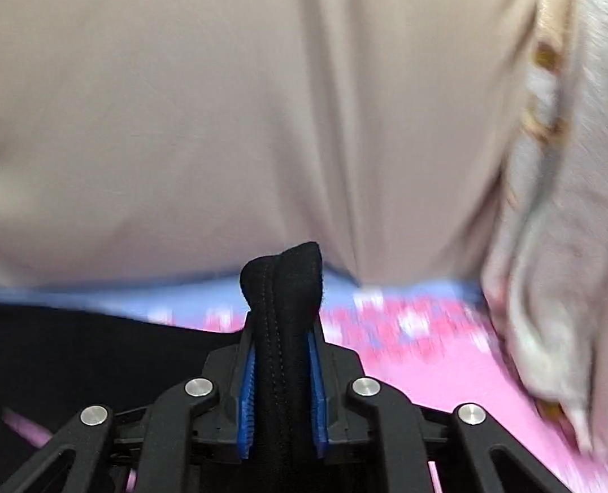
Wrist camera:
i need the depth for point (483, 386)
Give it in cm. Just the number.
29
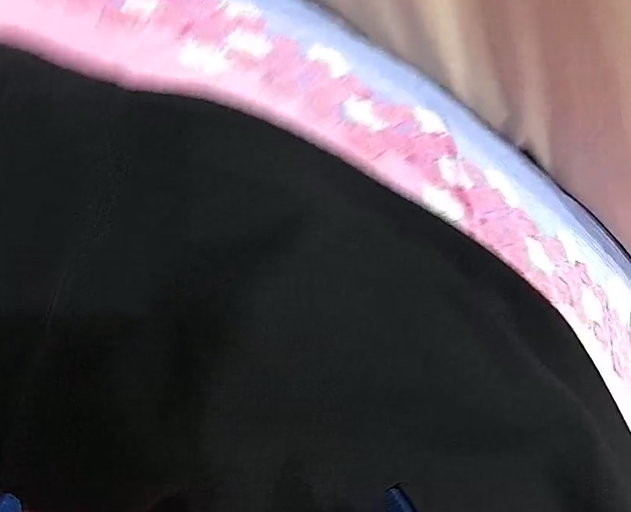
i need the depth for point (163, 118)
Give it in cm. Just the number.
21
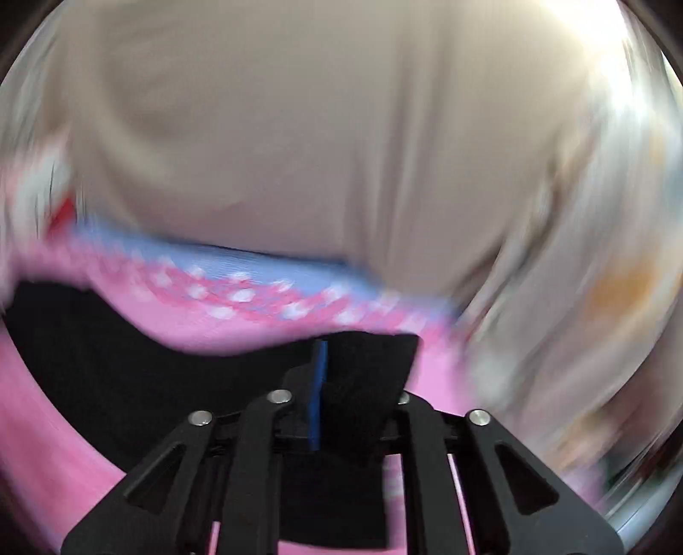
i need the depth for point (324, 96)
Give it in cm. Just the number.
31
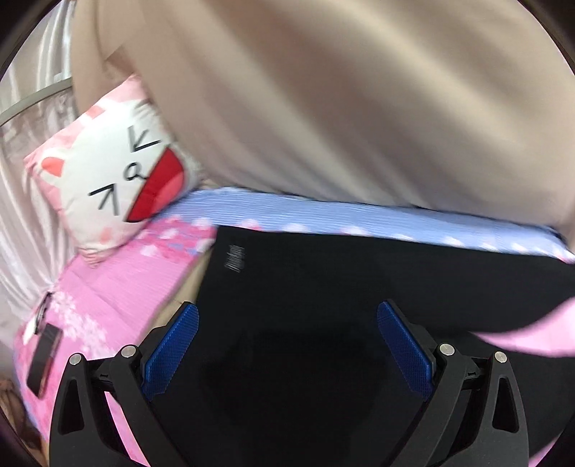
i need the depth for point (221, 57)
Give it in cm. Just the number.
24
